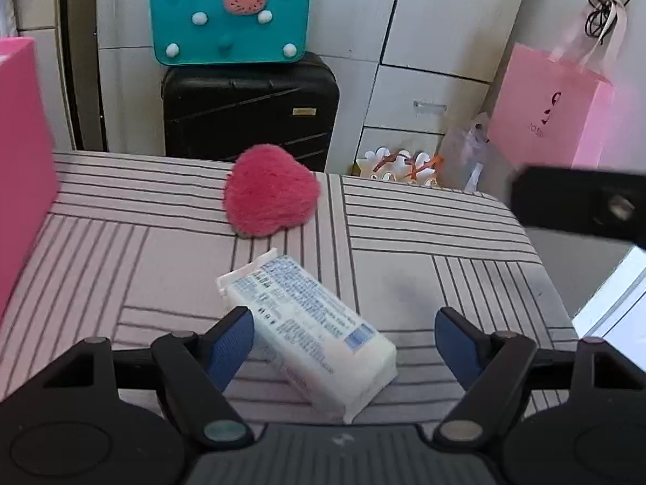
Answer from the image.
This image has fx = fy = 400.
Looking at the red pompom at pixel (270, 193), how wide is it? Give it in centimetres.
around 5.6 centimetres

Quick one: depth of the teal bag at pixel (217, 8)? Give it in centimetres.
around 62.8 centimetres

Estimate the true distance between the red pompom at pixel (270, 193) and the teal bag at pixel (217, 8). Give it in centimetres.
around 57.0 centimetres

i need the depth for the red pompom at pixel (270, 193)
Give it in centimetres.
around 23.1 centimetres

